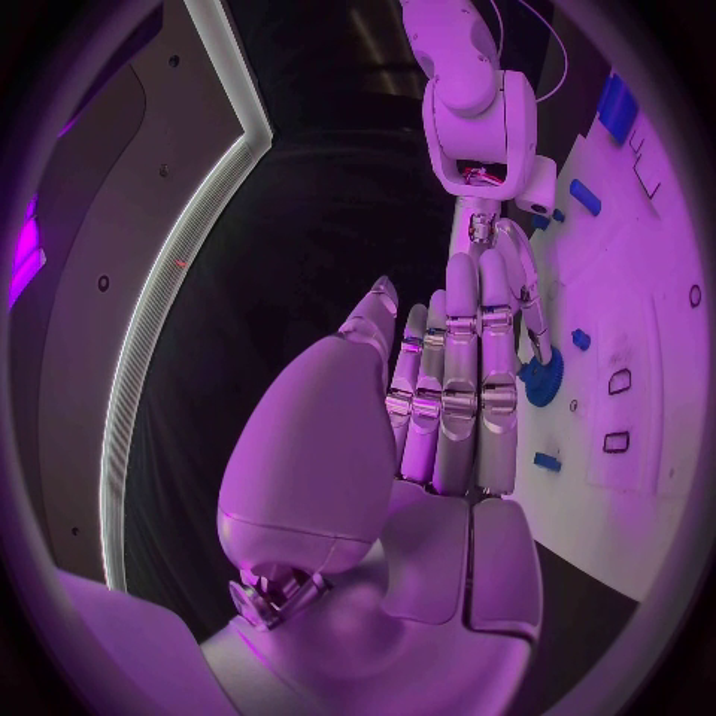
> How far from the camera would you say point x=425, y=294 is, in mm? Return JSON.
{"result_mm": 591}
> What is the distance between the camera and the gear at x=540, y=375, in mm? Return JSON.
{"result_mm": 182}
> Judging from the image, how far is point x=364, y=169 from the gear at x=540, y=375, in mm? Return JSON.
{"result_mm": 921}
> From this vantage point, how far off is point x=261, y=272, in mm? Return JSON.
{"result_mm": 730}
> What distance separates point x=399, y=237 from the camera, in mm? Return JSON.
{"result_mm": 647}
